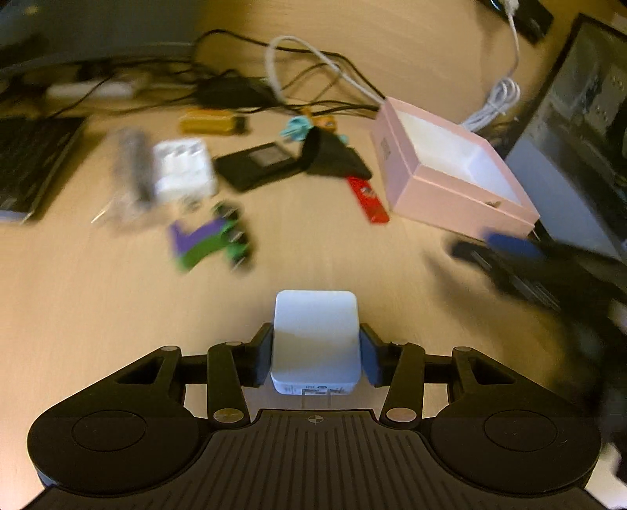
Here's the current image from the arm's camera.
Prompt: The point at (x=438, y=210) vs the point at (x=91, y=166): how much deeper into the scene is the first (cm)? Reply in plain English.
Response: 7.6 cm farther.

Prompt: What's the length of the vector from the point at (x=179, y=350) to the point at (x=190, y=359) (cm)? Reply in plain English.
Response: Straight line: 0.6 cm.

Prompt: Which is further into the scene, the point at (x=190, y=359) or the point at (x=133, y=337)? Reply in plain English.
Response: Looks like the point at (x=133, y=337).

